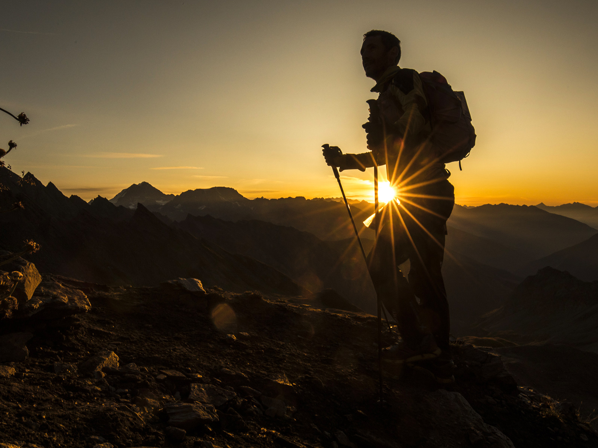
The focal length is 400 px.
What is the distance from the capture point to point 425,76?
3.27 m

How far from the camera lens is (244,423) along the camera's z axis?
2.34 meters

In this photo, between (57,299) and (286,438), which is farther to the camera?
(57,299)

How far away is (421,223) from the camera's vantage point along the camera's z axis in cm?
335

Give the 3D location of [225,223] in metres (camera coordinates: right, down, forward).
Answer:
(-12.60, -0.17, 70.29)

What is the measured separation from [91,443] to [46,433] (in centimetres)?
21

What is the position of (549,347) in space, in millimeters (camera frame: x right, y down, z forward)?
(15882, 7790, 24347)

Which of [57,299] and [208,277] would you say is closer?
[57,299]

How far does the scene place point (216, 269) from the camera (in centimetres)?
4031

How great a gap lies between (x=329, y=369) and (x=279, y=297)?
1931 cm

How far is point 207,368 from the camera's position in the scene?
2.96 meters

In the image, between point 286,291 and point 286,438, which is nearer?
point 286,438

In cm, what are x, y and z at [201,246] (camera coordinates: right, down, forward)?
(-1013, 241, 4293)

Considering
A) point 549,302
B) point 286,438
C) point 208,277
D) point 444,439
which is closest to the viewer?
point 286,438

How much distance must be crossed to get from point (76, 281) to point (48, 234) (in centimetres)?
3559

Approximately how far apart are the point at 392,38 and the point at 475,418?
3171mm

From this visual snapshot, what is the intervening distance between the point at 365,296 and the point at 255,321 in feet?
212

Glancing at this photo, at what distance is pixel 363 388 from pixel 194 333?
5.23 feet

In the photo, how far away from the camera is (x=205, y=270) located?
39.2 metres

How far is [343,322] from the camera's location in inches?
198

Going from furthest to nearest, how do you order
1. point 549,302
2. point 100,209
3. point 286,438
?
point 100,209 → point 549,302 → point 286,438

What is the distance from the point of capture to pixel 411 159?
3.27 meters

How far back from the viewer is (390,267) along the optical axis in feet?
10.9
